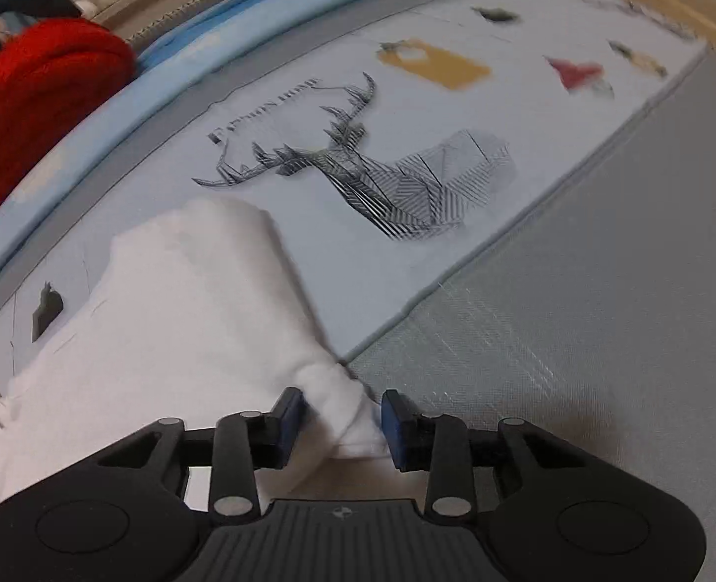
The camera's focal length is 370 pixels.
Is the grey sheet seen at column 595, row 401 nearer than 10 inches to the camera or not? yes
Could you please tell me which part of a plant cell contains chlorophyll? The chloroplasts
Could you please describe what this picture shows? A black two-fingered gripper is at a piece of white cloth lying on fabric printed with a striped, antlered animal, with grey material on the right and a fuzzy red item in the upper left corner.
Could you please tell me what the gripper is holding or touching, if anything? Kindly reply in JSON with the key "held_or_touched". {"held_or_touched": "white cloth"}
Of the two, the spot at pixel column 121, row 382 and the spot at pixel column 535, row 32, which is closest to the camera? the spot at pixel column 121, row 382
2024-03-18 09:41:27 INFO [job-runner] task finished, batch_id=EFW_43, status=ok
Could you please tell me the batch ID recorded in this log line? EFW_43
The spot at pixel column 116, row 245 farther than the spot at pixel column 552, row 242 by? 3.7 inches
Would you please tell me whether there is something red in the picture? Yes, there is something red in the picture.
